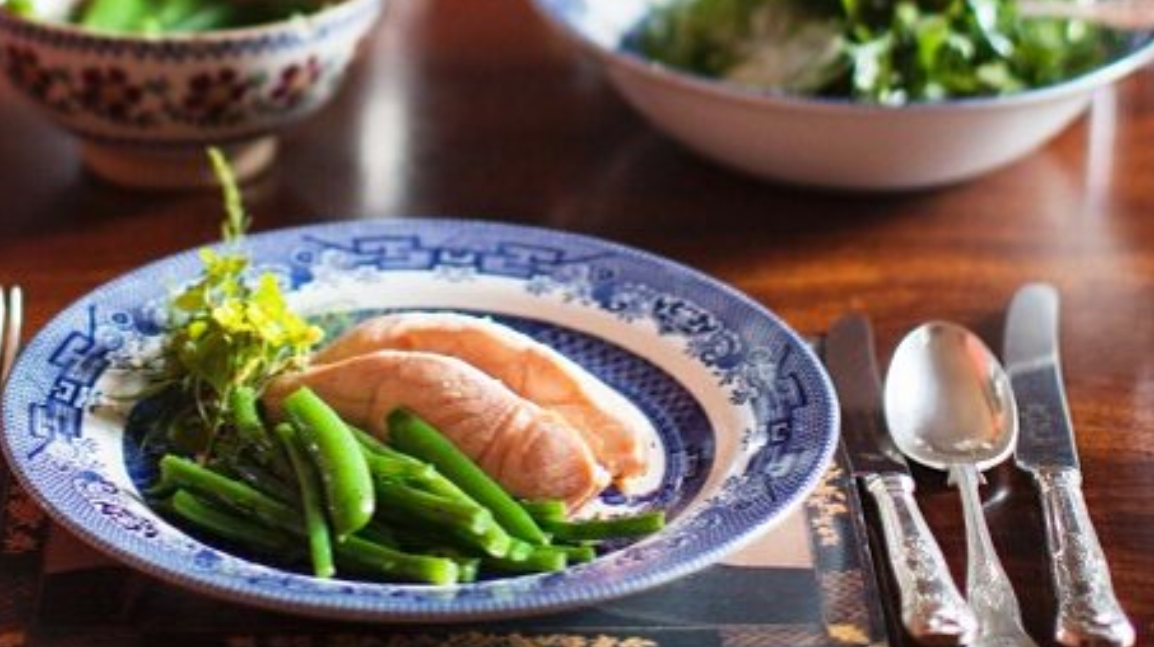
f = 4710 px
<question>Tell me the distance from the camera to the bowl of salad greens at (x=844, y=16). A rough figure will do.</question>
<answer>The bowl of salad greens at (x=844, y=16) sits about 1.7 m away.</answer>
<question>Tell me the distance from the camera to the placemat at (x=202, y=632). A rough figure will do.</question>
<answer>The placemat at (x=202, y=632) sits about 1.5 m away.</answer>
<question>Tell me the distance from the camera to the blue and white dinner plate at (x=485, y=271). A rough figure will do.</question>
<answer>The blue and white dinner plate at (x=485, y=271) sits about 1.6 m away.</answer>
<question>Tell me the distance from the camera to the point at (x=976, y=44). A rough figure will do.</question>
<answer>The point at (x=976, y=44) sits about 1.7 m away.</answer>
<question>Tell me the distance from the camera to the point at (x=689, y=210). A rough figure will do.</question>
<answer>The point at (x=689, y=210) sits about 1.7 m away.</answer>
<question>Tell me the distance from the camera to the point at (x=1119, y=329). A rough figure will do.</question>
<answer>The point at (x=1119, y=329) sits about 1.6 m away.</answer>
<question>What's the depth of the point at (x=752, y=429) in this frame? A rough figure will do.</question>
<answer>1.5 m, roughly.</answer>
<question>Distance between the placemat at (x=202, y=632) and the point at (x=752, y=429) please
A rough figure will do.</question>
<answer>0.2 m</answer>
